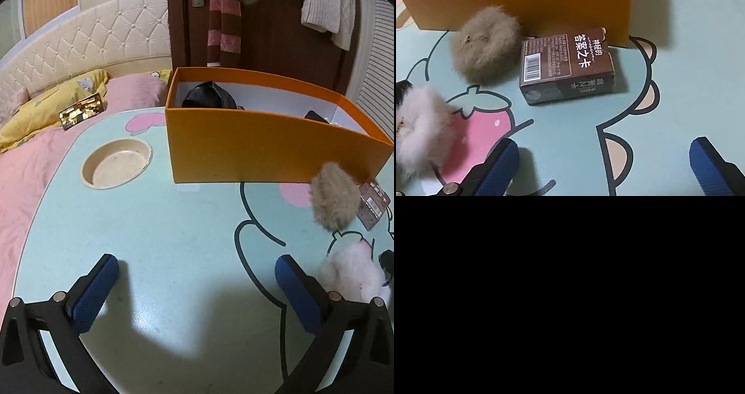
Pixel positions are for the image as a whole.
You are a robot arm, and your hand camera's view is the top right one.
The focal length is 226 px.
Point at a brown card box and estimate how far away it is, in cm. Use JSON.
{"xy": [568, 67], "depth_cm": 12.8}
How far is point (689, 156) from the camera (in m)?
0.110
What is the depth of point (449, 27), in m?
0.179
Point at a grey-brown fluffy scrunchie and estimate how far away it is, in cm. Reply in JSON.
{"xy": [486, 49], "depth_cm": 12.9}
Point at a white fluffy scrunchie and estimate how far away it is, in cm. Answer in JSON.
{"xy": [418, 130], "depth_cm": 8.7}
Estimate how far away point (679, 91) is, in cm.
13.8
